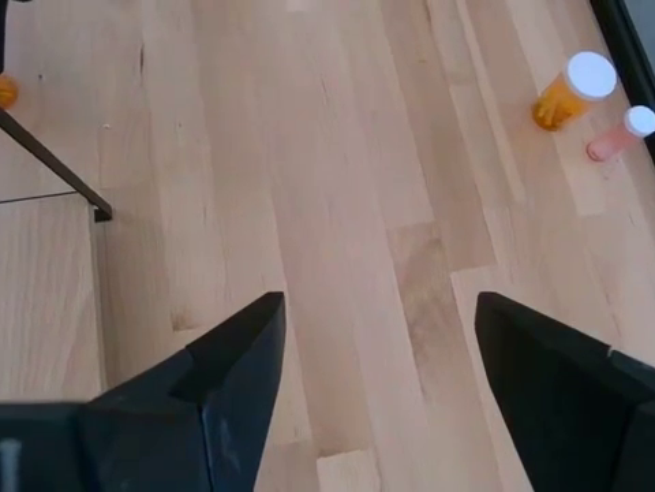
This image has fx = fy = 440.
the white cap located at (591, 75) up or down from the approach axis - up
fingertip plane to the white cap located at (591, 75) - 312 mm
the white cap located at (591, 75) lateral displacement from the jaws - 208 mm to the right
